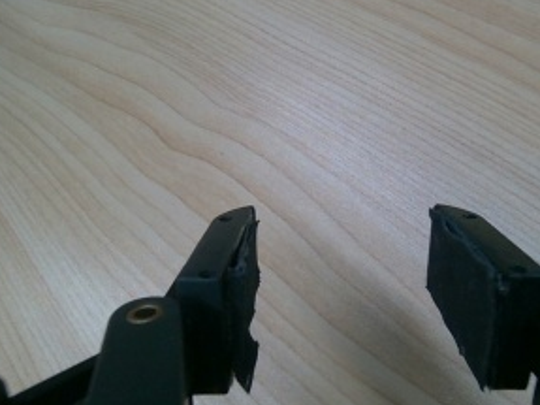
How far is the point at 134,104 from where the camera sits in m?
0.20

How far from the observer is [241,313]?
7.7 cm

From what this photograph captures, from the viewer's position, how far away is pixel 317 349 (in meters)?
0.13

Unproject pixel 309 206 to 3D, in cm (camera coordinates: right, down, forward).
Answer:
(1.5, 0.1, 15.0)

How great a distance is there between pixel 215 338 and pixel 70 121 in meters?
0.17

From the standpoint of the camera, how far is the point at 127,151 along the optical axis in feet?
0.60

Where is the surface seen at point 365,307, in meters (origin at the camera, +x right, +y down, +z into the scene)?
(0.031, 0.034, 0.129)

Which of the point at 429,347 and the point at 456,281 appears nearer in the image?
the point at 456,281

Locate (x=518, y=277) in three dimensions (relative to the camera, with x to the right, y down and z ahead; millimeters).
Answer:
(41, 12, 63)

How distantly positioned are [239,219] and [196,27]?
14.9 cm

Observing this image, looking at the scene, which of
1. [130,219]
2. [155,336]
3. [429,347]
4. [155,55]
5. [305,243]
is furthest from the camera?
[155,55]

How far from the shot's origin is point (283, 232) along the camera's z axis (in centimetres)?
14.8

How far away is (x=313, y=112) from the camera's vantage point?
168 mm

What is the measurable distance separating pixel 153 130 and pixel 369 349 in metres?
0.13

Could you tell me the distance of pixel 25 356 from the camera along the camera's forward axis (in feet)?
0.50

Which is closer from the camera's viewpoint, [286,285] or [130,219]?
[286,285]

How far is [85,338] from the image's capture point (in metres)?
0.15

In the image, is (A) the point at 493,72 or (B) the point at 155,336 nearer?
(B) the point at 155,336

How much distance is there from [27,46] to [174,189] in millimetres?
139

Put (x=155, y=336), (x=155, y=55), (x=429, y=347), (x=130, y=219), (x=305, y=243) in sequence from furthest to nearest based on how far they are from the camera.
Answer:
(x=155, y=55)
(x=130, y=219)
(x=305, y=243)
(x=429, y=347)
(x=155, y=336)

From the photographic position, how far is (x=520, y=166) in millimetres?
136

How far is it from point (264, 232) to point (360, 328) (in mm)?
48

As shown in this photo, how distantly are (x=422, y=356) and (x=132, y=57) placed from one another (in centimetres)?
18.8
